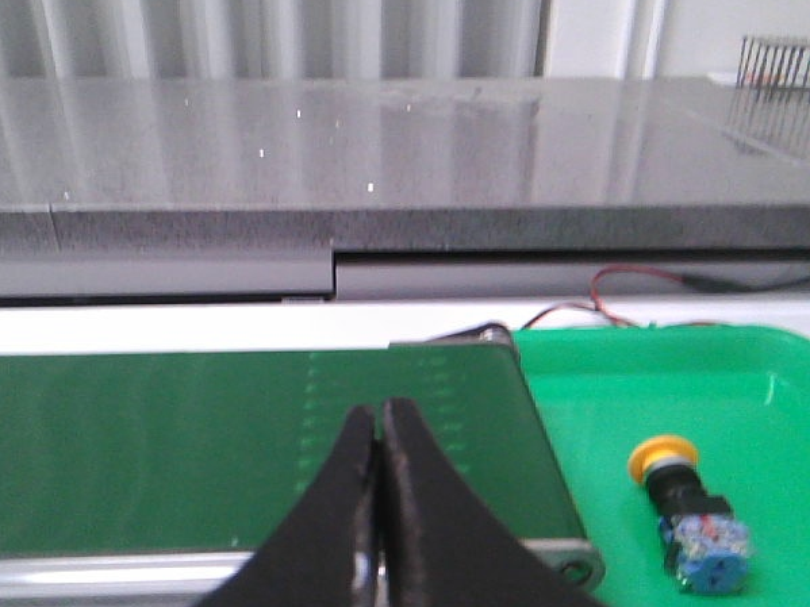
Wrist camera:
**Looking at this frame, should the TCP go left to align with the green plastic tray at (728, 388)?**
nope

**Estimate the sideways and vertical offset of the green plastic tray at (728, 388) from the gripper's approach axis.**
right: 24.7 cm; down: 17.5 cm

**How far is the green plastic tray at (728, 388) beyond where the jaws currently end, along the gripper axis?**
32.3 cm

